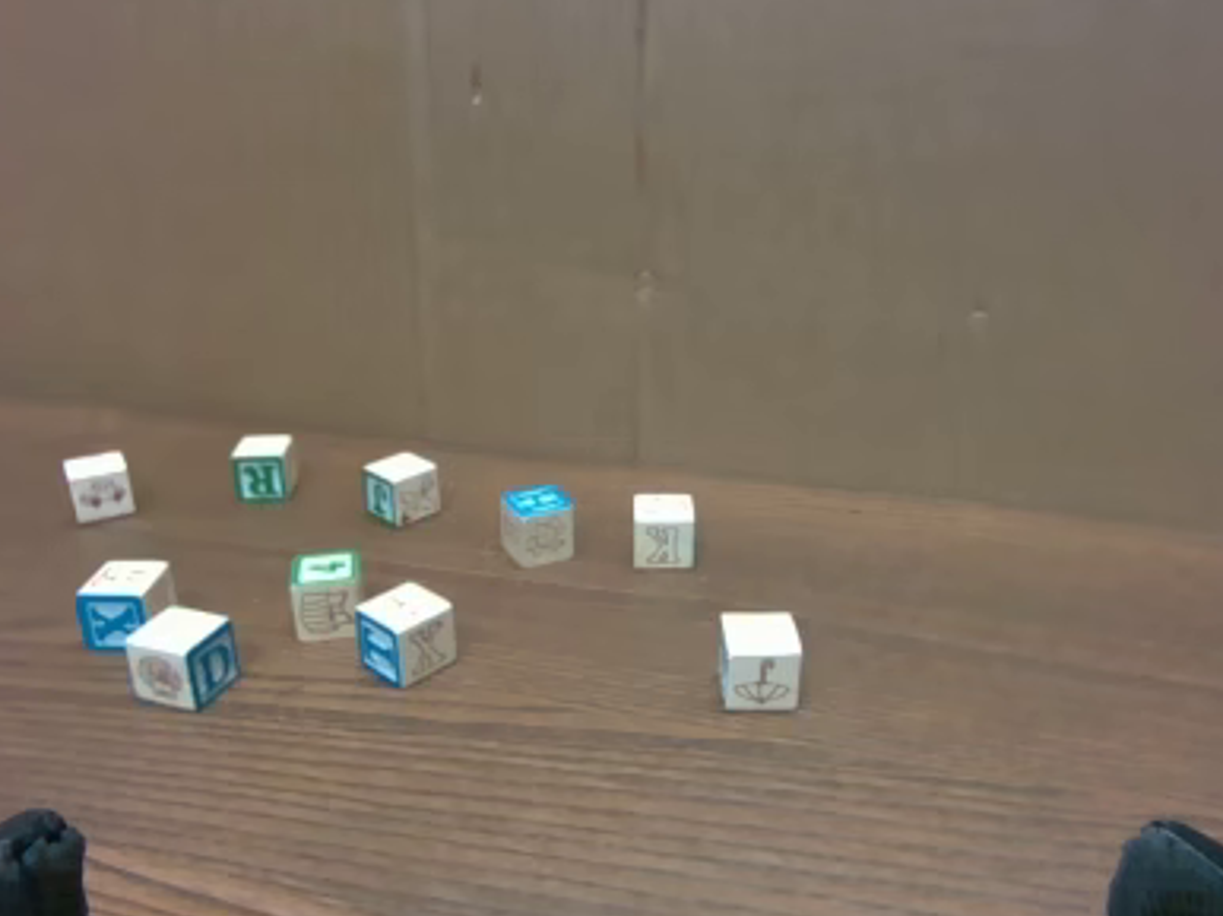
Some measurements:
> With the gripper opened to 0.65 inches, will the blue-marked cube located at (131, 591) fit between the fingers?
no
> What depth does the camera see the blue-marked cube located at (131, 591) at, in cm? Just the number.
45.5
